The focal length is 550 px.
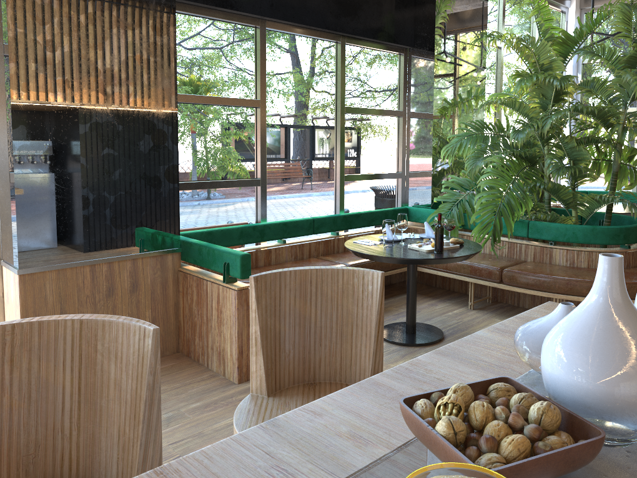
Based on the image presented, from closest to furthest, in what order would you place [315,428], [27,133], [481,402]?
[481,402]
[315,428]
[27,133]

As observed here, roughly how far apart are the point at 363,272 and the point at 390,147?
4419 millimetres

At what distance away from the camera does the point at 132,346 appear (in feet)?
4.67

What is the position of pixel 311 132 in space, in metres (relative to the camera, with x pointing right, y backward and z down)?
(-0.07, -5.39, -1.04)

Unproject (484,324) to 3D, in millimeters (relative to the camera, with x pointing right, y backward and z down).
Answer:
(1442, -4775, 744)

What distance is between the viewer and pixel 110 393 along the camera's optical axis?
1.46 m

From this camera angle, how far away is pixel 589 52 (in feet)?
16.3

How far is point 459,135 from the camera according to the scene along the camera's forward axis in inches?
227

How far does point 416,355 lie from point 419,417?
11.9 ft

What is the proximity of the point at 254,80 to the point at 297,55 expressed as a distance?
559 mm

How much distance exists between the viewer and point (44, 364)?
1460 millimetres

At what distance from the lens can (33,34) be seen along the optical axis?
133 inches

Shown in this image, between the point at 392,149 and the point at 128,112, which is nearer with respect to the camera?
the point at 128,112

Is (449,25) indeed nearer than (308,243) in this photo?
No

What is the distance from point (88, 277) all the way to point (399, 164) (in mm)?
3624

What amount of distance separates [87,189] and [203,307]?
1.08m

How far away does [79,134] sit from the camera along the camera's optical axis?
3.62 m

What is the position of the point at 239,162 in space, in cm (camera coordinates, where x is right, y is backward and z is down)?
(-69, -492, -67)

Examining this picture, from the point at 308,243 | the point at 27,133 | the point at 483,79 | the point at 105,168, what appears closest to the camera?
the point at 27,133

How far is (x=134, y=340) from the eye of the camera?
1417 mm

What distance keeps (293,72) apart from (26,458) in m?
4.27

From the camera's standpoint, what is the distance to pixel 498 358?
1.31 m

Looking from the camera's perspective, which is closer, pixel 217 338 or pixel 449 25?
pixel 217 338
